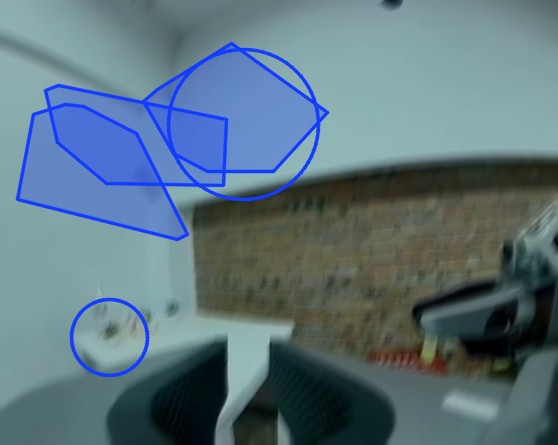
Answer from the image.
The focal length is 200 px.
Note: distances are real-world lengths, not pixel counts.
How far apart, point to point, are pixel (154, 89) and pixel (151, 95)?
69 mm.
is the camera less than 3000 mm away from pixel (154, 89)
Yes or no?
Yes.
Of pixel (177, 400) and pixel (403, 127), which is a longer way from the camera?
Pixel (403, 127).
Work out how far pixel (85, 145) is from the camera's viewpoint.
753 mm.
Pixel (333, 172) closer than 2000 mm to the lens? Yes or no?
Yes.
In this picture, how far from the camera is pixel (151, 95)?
1153 mm.
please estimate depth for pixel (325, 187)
1046 mm.
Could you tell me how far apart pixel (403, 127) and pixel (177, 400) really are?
1087 mm.
